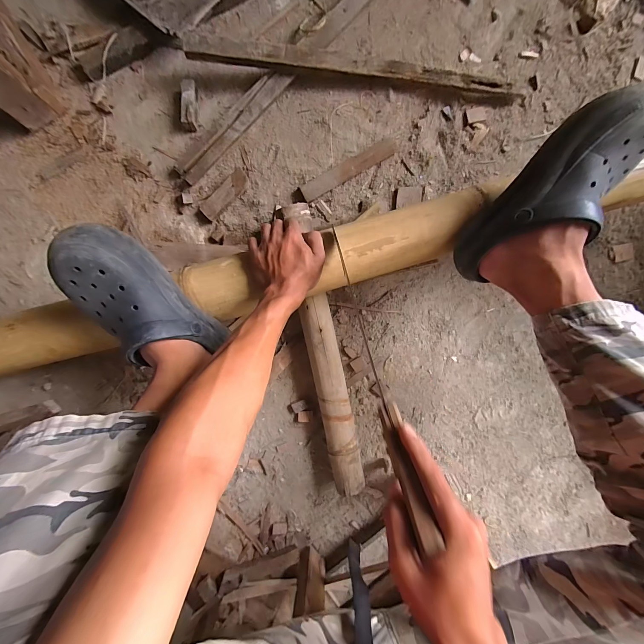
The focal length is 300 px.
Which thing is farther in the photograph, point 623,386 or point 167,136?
point 167,136

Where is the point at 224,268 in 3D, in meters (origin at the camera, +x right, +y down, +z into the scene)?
(-0.150, -0.082, 0.458)

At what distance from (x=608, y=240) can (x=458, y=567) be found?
0.74 metres

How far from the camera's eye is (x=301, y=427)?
62.8 centimetres

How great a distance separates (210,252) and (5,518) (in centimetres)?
45.4

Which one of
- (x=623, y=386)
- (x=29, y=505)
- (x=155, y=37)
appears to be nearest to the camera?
(x=29, y=505)

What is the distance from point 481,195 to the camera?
457 millimetres

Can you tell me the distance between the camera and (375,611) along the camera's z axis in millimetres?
388

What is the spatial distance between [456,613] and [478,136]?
0.74 m

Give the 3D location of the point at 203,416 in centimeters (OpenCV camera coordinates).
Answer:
(-10.2, 8.1, 25.6)

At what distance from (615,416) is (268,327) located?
0.40 m

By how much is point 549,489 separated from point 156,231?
980mm

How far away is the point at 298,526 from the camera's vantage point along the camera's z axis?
2.134 ft

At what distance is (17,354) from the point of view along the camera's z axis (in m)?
0.46

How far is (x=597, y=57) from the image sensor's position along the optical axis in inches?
23.71

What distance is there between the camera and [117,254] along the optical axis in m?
0.36

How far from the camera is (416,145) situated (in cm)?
60.5

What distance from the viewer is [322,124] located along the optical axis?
570 millimetres

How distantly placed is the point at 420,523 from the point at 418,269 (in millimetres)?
491

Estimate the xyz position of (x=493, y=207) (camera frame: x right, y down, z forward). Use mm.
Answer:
(242, -162, 424)

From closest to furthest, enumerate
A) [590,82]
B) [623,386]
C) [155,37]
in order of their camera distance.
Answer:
[623,386]
[155,37]
[590,82]

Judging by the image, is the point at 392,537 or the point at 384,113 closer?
the point at 392,537
